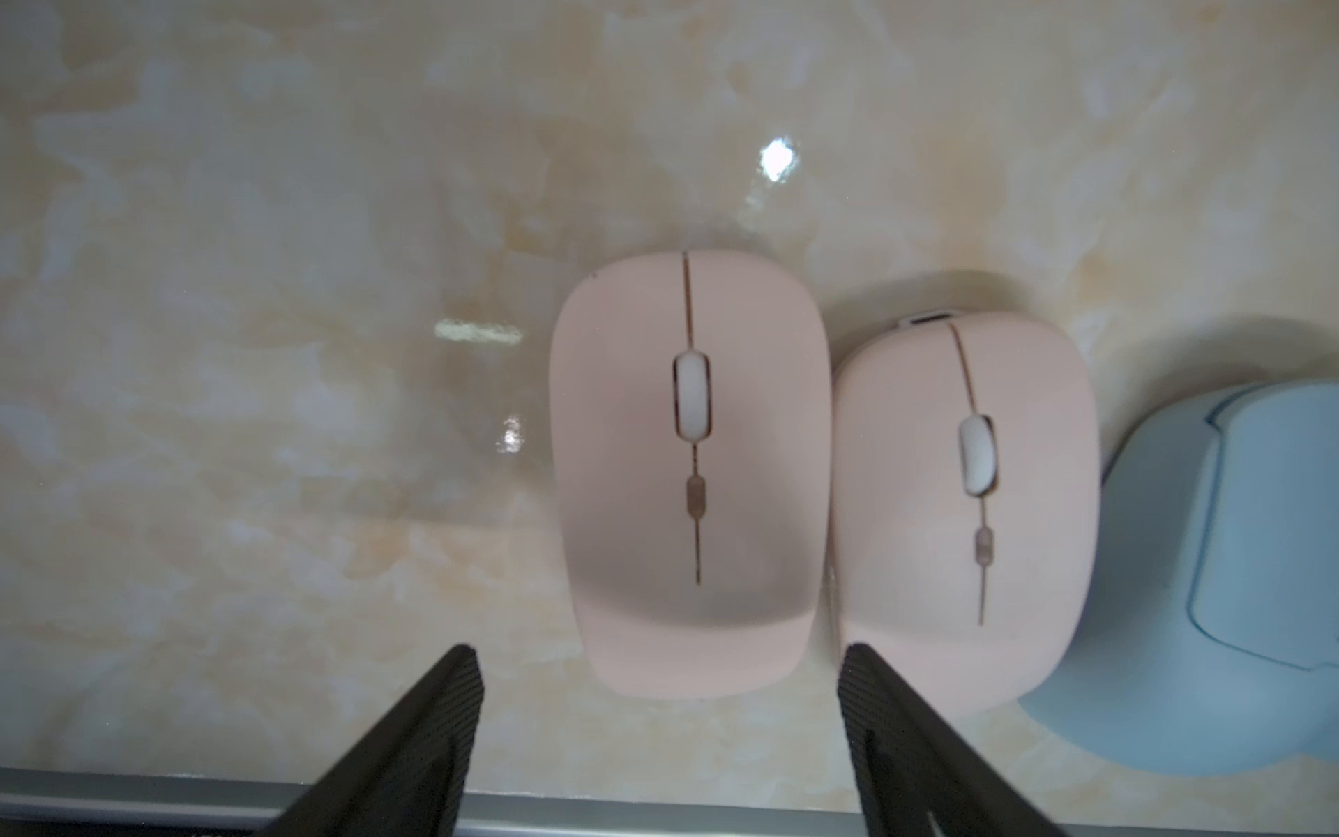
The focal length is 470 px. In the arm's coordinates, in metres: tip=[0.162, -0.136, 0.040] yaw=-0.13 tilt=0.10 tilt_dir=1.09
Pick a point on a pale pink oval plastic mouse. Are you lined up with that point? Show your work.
Pale pink oval plastic mouse: pixel (694, 568)
Spot straight below the gripper: (663, 635)
Error right in the picture ≈ 0.007 m
Error up in the picture ≈ 0.017 m
Picture right, in the arm's axes = (cos(yaw), sin(yaw)) = (cos(-0.13), sin(-0.13)) = (0.992, -0.130)
Picture up, in the arm's axes = (-sin(yaw), cos(yaw)) = (0.130, 0.992)
Move = error right * picture right + error up * picture up = 0.007 * (0.992, -0.130) + 0.017 * (0.130, 0.992) = (0.009, 0.016) m
Goal = tip + move = (0.162, -0.136) + (0.009, 0.016) = (0.171, -0.120) m
Distance to move = sqrt(0.009^2 + 0.016^2) = 0.018 m
Lined up (within 0.02 m)? 0.018 < 0.02, so yes
